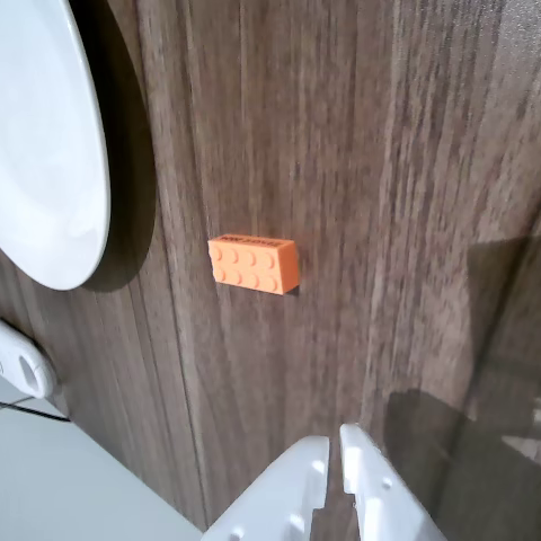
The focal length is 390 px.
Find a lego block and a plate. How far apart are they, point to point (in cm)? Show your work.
Lego block: pixel (254, 263), depth ≈ 14.1 cm
Plate: pixel (27, 147), depth ≈ 23.4 cm
Difference in the image plane ≈ 16.2 cm
Depth difference = 23.4 - 14.1 = 9.3 cm
Distance = √(difference in the image plane² + depth difference²) = √(16.2² + 9.3²) = 18.7 cm
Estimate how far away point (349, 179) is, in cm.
12.1
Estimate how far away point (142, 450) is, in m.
0.306
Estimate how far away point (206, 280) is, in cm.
18.2
